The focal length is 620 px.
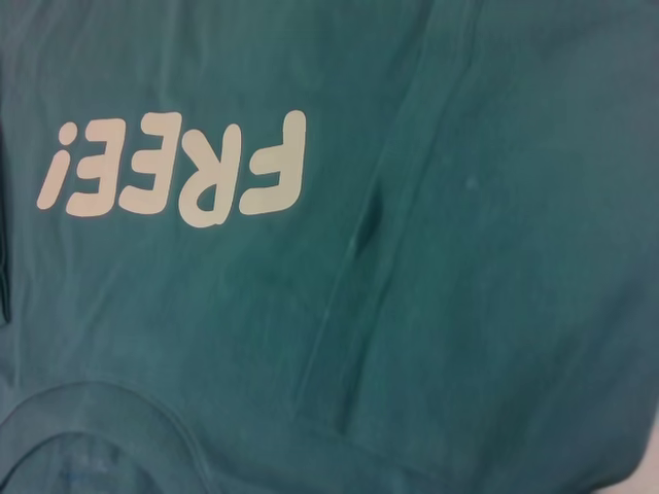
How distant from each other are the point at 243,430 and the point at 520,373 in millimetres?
116

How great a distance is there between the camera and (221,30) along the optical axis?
12.55 inches

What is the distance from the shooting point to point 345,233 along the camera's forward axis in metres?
0.26

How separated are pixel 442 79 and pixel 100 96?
203mm

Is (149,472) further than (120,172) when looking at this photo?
No

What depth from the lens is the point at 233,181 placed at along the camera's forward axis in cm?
29.4

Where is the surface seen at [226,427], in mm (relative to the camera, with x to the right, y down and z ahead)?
(-46, 75, 263)

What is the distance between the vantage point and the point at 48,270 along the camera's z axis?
0.34 metres

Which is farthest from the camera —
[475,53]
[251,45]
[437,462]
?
[251,45]

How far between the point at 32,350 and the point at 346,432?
7.50 inches

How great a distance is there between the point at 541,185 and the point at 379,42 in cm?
9.9

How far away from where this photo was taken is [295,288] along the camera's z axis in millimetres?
263

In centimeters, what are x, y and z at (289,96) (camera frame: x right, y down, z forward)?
(-2.1, -7.1, 28.9)

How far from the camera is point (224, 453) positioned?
0.26 m

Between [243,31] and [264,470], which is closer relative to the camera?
[264,470]

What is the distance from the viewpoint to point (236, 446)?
258mm

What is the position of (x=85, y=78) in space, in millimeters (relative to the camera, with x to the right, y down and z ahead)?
(-144, -98, 363)

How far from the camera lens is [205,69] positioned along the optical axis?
31.8cm

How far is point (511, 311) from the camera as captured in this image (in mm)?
217

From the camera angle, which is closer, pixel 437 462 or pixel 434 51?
pixel 437 462

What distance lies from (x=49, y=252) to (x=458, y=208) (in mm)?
230

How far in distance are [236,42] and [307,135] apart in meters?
0.07

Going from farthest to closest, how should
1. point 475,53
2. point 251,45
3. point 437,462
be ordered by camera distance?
1. point 251,45
2. point 475,53
3. point 437,462
